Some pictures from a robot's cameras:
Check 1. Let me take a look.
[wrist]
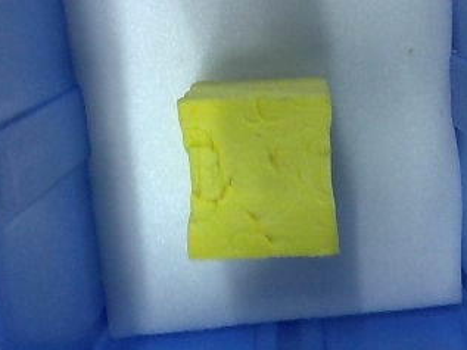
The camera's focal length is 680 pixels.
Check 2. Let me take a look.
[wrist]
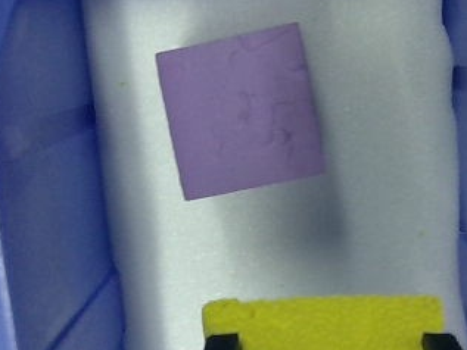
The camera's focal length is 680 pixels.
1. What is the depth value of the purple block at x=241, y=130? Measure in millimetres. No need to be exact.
261
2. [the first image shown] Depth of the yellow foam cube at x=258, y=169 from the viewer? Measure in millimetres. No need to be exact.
252
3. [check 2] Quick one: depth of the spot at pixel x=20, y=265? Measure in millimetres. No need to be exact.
246
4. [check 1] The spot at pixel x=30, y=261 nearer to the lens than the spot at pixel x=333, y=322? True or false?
true
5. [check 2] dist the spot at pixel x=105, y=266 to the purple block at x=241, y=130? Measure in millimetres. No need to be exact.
107
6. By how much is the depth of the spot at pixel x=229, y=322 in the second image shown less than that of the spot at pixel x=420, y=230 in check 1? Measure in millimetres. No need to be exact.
149
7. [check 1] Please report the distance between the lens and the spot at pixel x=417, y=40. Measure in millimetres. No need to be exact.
290
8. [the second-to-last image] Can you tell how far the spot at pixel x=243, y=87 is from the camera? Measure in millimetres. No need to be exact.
273
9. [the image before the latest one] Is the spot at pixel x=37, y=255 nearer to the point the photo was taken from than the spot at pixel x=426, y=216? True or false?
true
